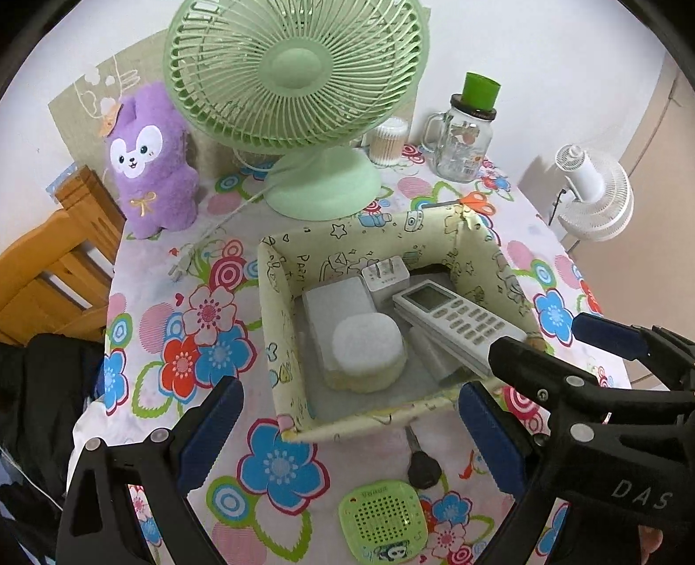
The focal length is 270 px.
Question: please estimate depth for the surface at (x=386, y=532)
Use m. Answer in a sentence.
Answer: The surface at (x=386, y=532) appears at a camera distance of 0.159 m.

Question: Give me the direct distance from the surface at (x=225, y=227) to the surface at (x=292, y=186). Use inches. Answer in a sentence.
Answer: The real-world distance between the surface at (x=225, y=227) and the surface at (x=292, y=186) is approximately 4.2 in.

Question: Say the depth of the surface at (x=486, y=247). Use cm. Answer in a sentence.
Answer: The distance between the lens and the surface at (x=486, y=247) is 21.7 cm.

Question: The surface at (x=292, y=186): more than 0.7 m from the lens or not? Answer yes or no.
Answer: No

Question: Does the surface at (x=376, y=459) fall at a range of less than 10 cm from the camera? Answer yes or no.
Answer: No

